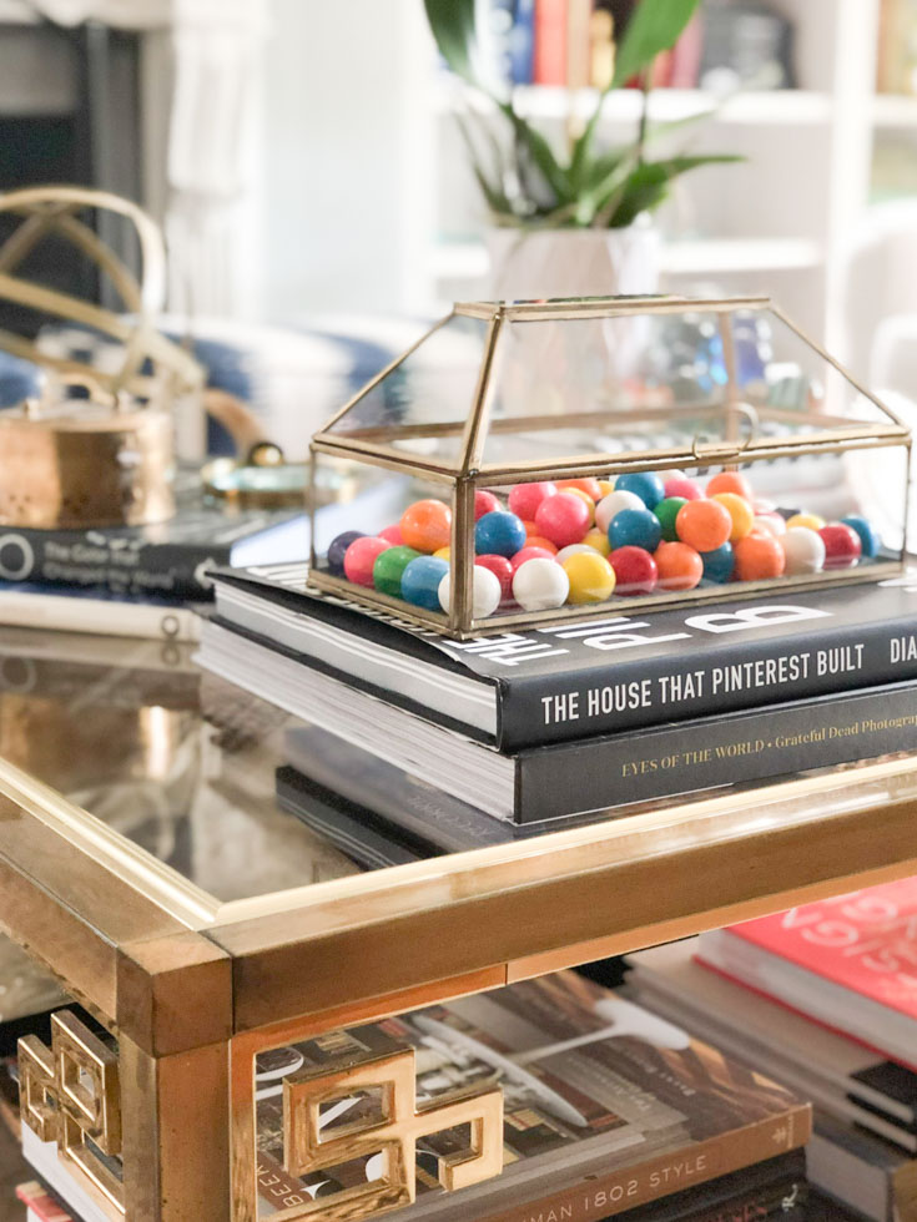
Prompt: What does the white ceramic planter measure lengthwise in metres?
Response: Looks like 0.13m.

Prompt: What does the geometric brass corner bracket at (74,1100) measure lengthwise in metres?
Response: Looks like 0.09m.

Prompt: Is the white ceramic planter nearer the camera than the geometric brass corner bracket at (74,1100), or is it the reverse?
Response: The geometric brass corner bracket, it seems.

